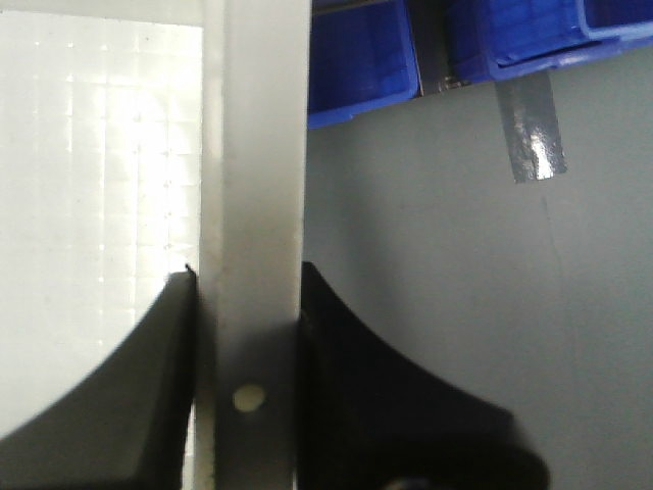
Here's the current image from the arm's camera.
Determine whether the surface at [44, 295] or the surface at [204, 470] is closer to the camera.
surface at [204, 470]

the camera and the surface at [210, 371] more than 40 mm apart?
yes

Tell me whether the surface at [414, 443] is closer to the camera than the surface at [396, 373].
yes

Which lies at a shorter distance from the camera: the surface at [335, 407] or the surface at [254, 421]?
surface at [335, 407]

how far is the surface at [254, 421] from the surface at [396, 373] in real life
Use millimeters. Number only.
35

